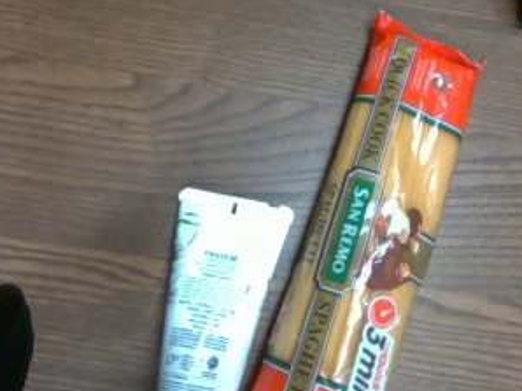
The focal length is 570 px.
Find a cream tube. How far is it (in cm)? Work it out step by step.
Pixel: (232, 230)
Opposite edges: (166, 308), (258, 319)
Apparent span = √((258 - 166)² + (319 - 308)²) = 93 px
Actual span ≈ 5.7 cm
Distance from the camera = focal length × actual span / apparent span = 570 × 5.7 / 93 = 34.9 cm
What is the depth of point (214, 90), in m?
0.409
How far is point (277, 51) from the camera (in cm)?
42.4
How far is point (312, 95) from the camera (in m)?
0.419
